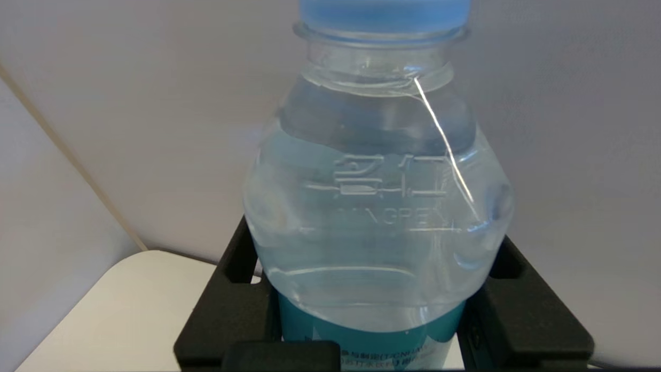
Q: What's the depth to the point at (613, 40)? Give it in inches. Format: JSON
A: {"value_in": 3.2}
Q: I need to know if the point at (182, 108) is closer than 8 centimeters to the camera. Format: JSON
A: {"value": false}
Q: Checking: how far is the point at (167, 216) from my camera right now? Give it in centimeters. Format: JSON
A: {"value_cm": 21.8}
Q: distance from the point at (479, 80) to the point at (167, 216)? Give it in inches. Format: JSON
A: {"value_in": 7.7}
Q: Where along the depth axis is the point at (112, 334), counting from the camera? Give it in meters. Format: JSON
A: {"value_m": 0.207}
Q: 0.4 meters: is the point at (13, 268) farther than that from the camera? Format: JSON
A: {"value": false}
